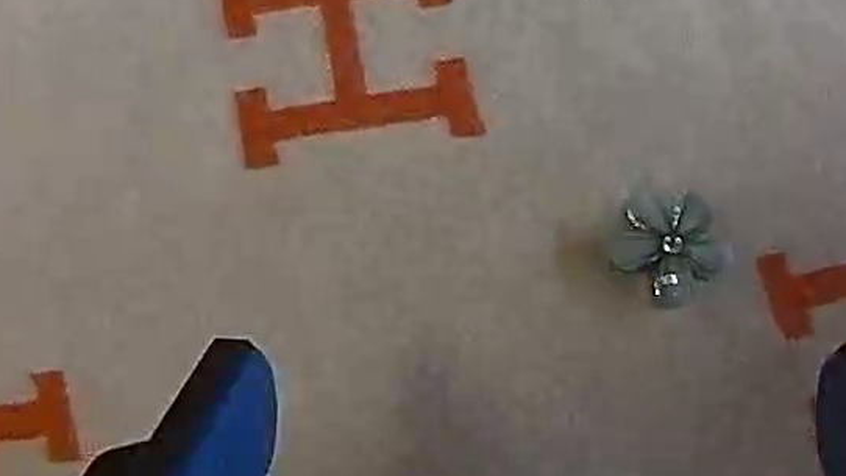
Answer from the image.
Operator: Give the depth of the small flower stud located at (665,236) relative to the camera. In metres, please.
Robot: approx. 0.175 metres
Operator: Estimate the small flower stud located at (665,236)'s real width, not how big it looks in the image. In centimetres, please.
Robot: approx. 2.1 centimetres
